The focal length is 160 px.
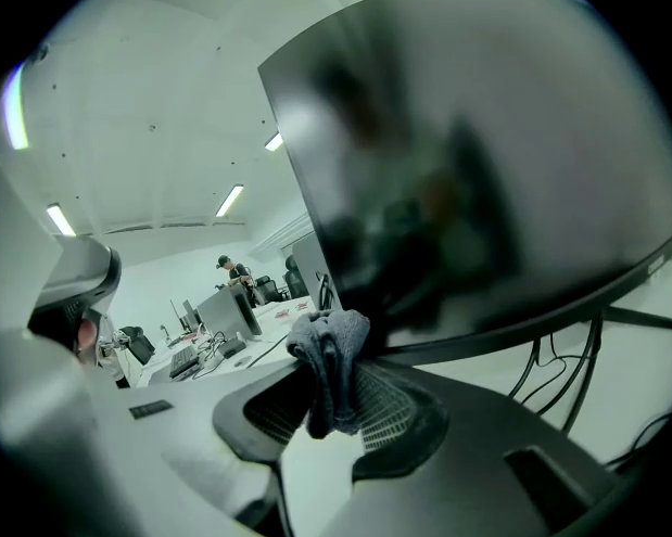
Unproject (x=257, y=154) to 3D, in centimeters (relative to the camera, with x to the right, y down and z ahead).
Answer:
(-151.1, -224.5, 266.6)

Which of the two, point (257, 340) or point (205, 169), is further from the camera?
point (205, 169)

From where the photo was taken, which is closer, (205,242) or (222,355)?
(222,355)

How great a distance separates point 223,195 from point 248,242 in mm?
1666

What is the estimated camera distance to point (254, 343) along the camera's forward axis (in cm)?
57.9

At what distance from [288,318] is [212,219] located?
16.076 ft

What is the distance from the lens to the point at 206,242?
3783 millimetres

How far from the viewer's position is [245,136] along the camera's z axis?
213.8cm

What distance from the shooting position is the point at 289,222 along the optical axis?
3.695 metres

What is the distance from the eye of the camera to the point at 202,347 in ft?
2.340

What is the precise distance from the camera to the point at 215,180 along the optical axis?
2.808 m

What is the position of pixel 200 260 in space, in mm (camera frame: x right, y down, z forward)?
(-3516, -227, 3520)

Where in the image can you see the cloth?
[328,360]

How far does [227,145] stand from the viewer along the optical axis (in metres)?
2.148

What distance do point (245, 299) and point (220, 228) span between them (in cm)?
491.6

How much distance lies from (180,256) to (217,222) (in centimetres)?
146.6

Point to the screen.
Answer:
(476, 154)

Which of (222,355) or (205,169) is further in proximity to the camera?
(205,169)

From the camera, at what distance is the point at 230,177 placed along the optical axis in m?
2.942
